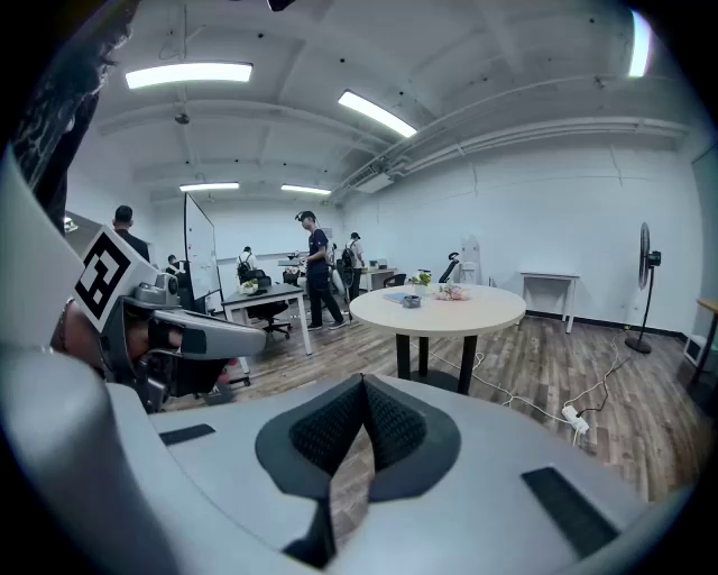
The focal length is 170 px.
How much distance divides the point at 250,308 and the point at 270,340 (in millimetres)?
572

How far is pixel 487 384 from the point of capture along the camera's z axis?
109.6 centimetres

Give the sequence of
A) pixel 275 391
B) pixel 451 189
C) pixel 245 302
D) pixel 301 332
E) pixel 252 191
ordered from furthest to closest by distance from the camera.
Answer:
pixel 252 191 > pixel 451 189 > pixel 301 332 > pixel 245 302 > pixel 275 391

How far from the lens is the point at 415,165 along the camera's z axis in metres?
2.831

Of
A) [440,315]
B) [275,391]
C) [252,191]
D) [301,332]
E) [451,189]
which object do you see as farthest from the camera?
[252,191]

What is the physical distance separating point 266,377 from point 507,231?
4.008m

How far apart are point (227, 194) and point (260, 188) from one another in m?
0.933

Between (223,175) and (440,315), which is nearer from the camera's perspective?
(440,315)

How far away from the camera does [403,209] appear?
3.923 metres

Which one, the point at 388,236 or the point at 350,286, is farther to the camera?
the point at 388,236

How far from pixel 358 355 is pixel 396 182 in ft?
13.689

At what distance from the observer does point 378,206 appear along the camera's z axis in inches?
178.35

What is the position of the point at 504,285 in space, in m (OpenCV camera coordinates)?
(2.486, -0.076, 2.463)

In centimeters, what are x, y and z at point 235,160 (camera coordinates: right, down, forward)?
(-279.8, -286.5, 265.9)

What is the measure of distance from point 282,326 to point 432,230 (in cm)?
351.0

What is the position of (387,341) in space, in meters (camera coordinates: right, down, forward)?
(0.330, 0.673, 2.137)

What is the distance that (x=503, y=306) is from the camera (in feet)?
2.200

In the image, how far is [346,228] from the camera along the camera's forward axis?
5.931m

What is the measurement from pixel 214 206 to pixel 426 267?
5.768 m

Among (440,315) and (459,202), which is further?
(459,202)

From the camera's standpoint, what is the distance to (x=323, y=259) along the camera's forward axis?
2365mm

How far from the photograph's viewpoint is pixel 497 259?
2503 mm

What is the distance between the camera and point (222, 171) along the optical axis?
271.2 cm
